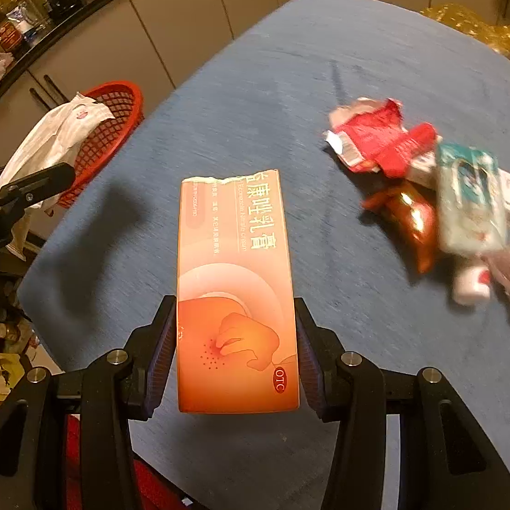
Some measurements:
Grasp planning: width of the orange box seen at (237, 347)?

Approximately 1.7 in.

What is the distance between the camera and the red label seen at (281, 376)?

Approximately 3.4 in.

